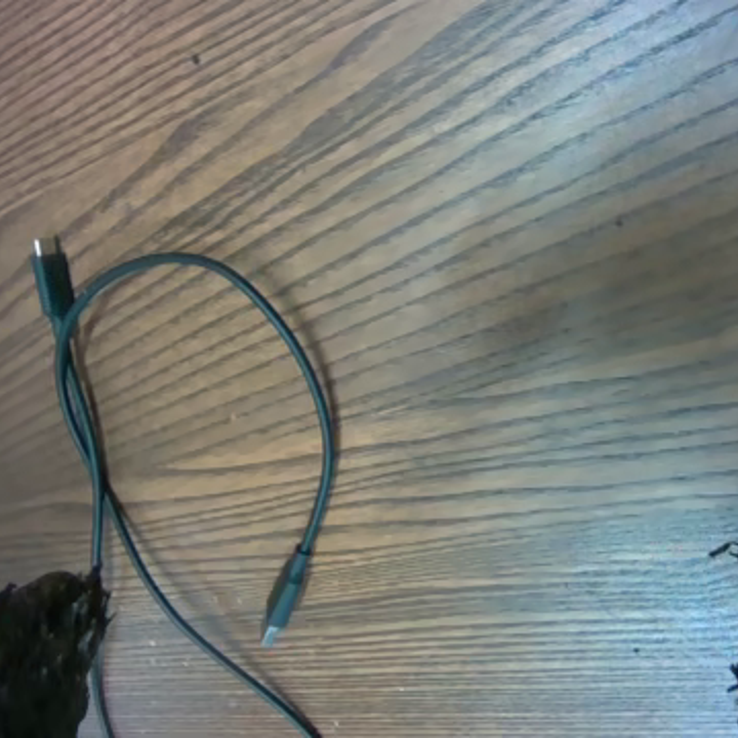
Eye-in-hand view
am I lined up on the small plug @ (288, 587) to within 2 inches
1: No 2: Yes
1

Along the approach direction, how far is the small plug @ (288, 587) past the fingertips?
1: 5.2 inches 2: 2.6 inches
1

